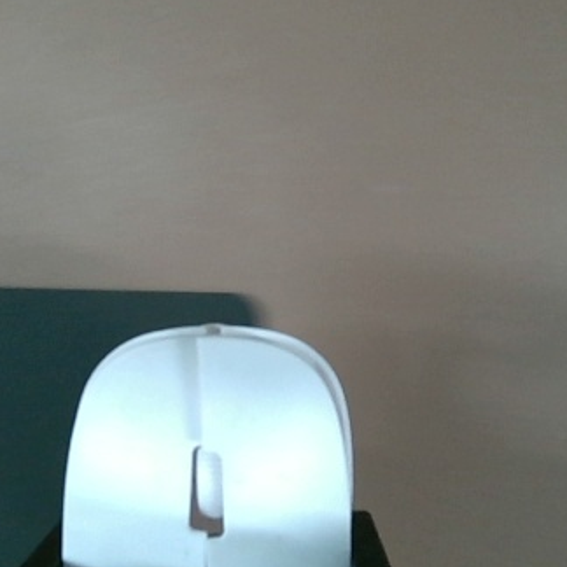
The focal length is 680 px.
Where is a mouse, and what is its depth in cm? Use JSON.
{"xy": [209, 496], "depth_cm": 14.0}
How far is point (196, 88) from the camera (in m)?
0.259
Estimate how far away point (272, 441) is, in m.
0.140
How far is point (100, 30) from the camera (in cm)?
26.0
